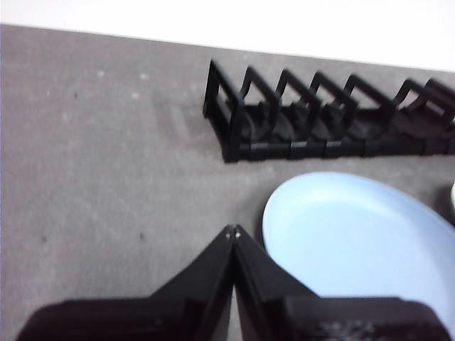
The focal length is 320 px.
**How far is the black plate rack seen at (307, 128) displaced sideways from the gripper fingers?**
Close to 9.7 centimetres right.

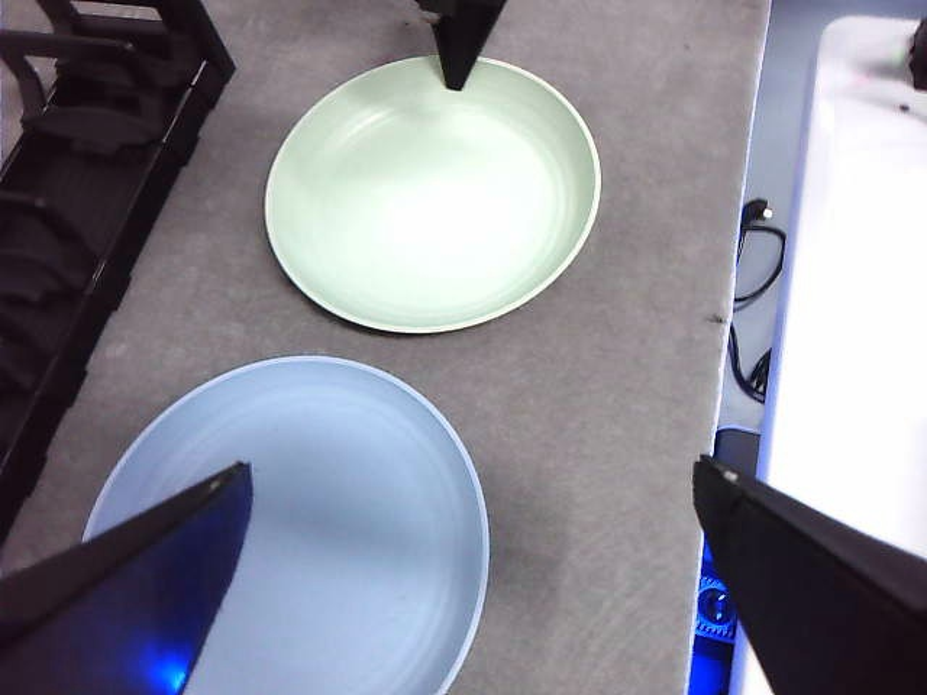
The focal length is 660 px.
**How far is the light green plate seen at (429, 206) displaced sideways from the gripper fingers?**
Close to 2.8 centimetres left.

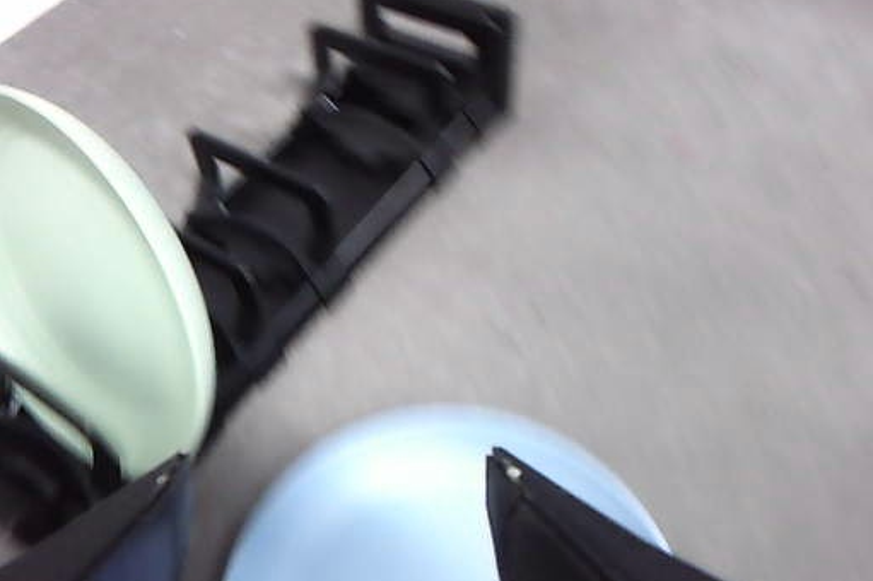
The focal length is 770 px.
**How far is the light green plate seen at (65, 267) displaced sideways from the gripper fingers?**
Close to 13.8 centimetres left.

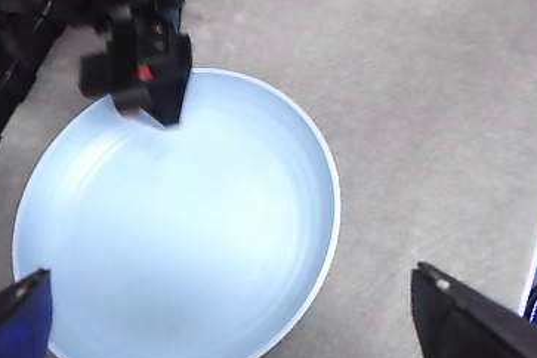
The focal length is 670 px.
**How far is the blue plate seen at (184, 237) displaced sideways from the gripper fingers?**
Close to 3.0 centimetres left.

